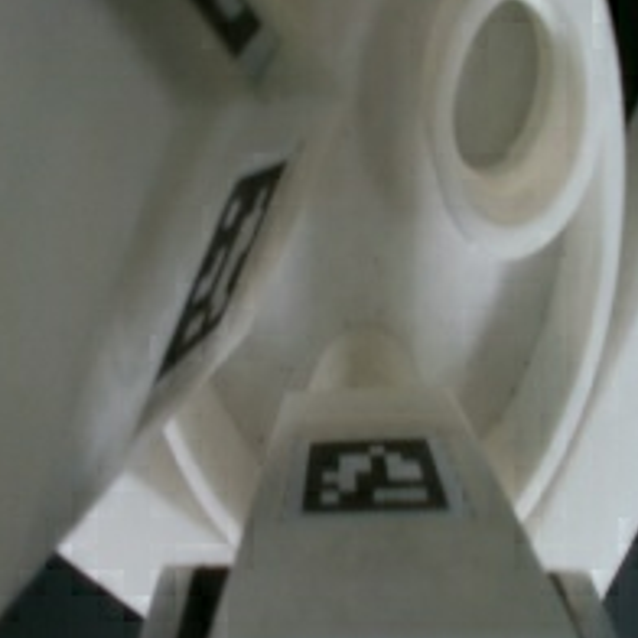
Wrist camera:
The photo places the round white seat disc at (571, 281) at a depth of 4.5in.
The distance from the camera to the point at (288, 203) is 3.7in.
From the round white seat disc at (571, 281) to the point at (522, 53) it is 1.2in.
The point at (242, 229) lies at roughly 2.9in from the camera.
The point at (623, 323) sits 4.2in from the camera.
Of the point at (522, 53) and the point at (83, 411), the more remote from the camera is the point at (522, 53).
The z-distance from the camera to the open socket at (506, 102) is 4.6in.
Relative to the camera, the point at (222, 47) sits at a depth of 2.3in.
